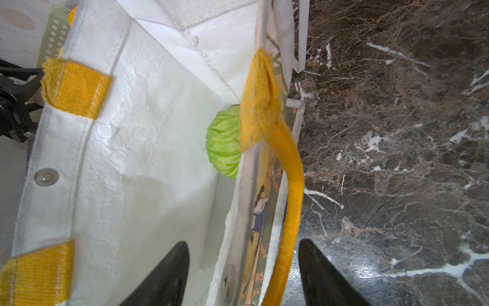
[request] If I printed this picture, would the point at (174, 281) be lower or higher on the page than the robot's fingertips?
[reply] Lower
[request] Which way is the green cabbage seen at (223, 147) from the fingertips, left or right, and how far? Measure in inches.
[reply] Left: 0.9 in
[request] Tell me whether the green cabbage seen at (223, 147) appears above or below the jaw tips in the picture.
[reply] Above
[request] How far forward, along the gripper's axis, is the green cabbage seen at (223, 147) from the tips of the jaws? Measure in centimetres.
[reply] 13.2 cm
